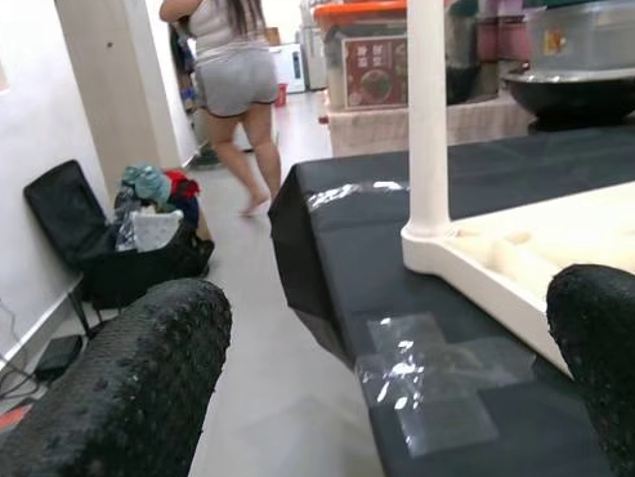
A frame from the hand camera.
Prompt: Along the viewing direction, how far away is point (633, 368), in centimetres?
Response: 7.4 cm

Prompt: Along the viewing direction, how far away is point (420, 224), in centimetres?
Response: 49.8 cm

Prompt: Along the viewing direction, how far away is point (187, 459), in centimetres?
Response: 8.2 cm

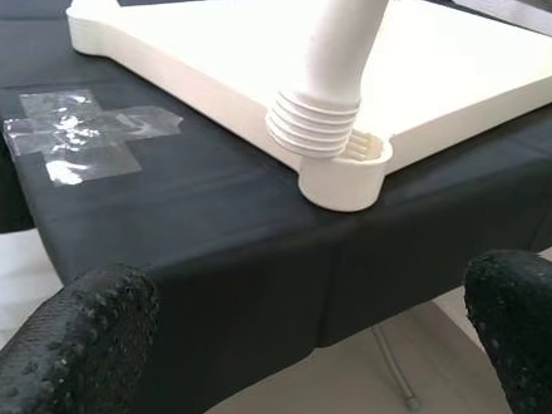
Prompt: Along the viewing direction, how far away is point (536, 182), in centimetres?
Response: 39.4 cm

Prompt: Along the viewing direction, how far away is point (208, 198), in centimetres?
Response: 30.2 cm

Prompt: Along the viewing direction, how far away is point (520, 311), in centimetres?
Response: 8.3 cm

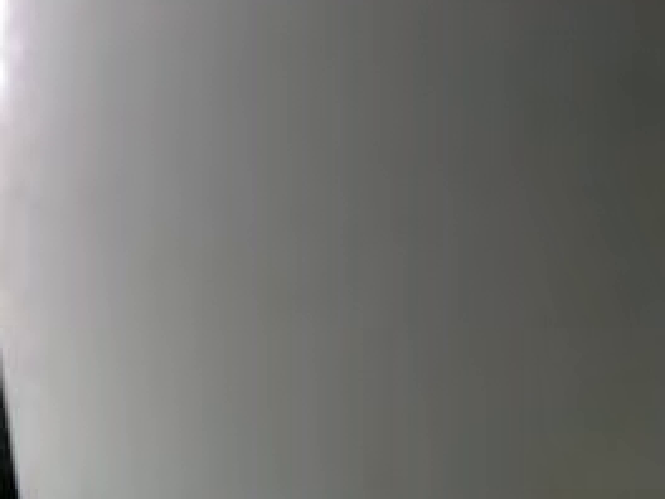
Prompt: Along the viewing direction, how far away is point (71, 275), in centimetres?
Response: 5.3 cm

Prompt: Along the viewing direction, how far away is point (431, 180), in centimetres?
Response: 4.4 cm

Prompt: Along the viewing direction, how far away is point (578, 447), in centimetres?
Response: 5.2 cm

